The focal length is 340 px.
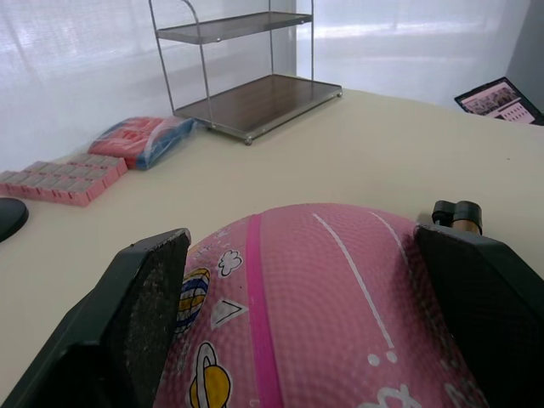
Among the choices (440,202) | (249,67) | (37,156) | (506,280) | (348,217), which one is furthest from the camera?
(249,67)

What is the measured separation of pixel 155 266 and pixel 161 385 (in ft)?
0.093

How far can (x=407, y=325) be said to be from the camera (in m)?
0.077

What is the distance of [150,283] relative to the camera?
73mm

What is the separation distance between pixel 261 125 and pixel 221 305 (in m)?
0.492

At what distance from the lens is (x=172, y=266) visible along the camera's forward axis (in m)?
0.090

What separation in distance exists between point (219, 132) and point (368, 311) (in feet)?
1.760

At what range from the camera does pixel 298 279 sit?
0.266 ft

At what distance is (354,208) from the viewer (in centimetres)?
11.3

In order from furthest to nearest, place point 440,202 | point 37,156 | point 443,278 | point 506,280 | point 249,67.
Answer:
point 249,67 > point 37,156 > point 440,202 > point 443,278 > point 506,280

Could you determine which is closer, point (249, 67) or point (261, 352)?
point (261, 352)

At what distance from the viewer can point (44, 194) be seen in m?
0.423

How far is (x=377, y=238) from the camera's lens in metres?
0.098

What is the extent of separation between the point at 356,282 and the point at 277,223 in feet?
0.106

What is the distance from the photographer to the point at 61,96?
0.546m

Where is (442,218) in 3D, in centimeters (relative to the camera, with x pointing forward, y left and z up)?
(33.1, -16.8, -1.4)

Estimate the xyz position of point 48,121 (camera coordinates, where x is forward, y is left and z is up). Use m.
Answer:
(0.546, 0.368, 0.135)

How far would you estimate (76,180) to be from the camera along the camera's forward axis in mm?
435

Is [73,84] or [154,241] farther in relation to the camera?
[73,84]

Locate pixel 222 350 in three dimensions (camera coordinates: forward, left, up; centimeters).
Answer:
(7.6, 1.1, -3.3)

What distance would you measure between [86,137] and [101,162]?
0.162m

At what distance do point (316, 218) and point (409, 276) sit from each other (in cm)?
3.1

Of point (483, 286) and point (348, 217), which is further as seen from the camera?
point (348, 217)
